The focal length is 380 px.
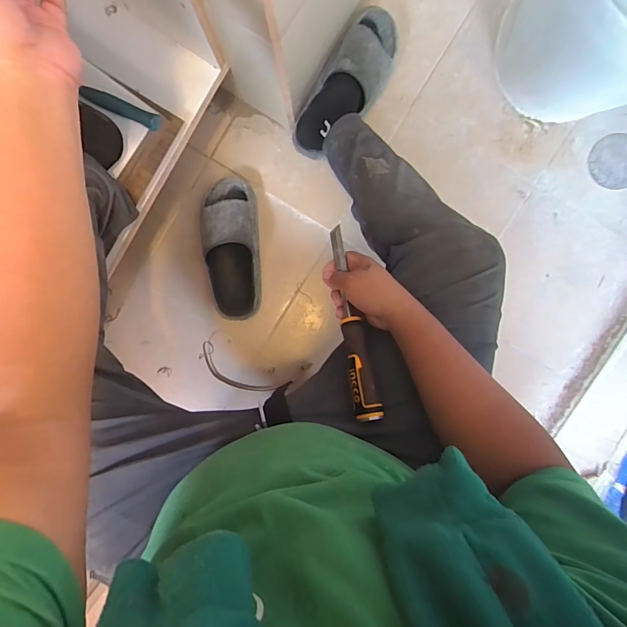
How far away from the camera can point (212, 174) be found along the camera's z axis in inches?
32.00

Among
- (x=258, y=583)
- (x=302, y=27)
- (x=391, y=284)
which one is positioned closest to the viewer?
(x=258, y=583)

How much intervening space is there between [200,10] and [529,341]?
81.1cm

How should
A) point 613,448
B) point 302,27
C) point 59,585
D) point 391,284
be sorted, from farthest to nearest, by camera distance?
point 613,448 > point 302,27 > point 391,284 > point 59,585

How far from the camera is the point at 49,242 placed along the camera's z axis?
10.78 inches

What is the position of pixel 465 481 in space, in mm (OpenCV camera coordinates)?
(103, 114, 260)

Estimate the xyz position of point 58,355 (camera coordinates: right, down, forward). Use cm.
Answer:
(-18.3, 3.0, 27.6)

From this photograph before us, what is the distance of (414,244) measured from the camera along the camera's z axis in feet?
1.766

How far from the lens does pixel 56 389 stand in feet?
0.893

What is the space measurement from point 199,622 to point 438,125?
2.842 ft

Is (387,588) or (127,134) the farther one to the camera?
(127,134)

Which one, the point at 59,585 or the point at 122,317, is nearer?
the point at 59,585

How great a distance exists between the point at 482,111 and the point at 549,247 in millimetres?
311

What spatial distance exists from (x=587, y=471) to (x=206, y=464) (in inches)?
29.94

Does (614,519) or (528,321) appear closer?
(614,519)

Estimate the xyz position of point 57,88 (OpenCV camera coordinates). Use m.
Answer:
(-0.185, -0.163, 0.278)

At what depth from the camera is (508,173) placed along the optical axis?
796 millimetres

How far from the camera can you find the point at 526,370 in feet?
2.611

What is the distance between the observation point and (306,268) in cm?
80.7

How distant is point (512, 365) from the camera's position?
809mm

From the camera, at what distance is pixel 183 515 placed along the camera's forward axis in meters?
0.342

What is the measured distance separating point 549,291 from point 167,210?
813 millimetres

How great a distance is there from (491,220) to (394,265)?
15.41 inches
